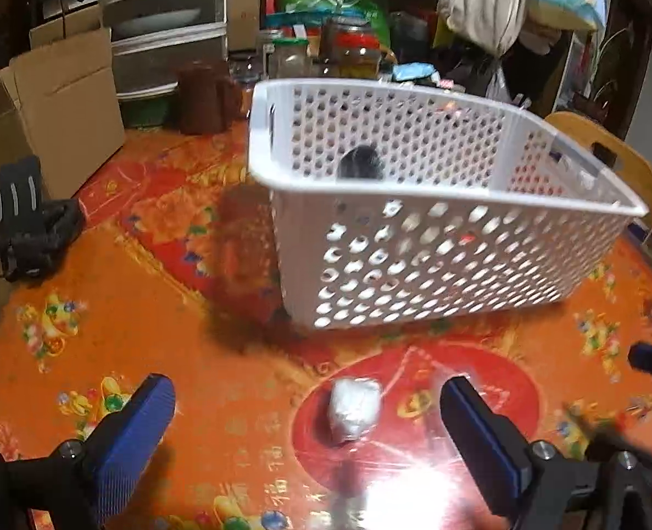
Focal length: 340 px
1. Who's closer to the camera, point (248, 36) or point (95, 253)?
Point (95, 253)
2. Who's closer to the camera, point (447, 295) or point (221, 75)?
Point (447, 295)
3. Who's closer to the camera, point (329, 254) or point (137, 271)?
Point (329, 254)
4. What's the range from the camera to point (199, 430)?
About 173 millimeters
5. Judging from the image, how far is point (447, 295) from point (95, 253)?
About 309 millimeters
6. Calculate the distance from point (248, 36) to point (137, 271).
About 891 millimeters
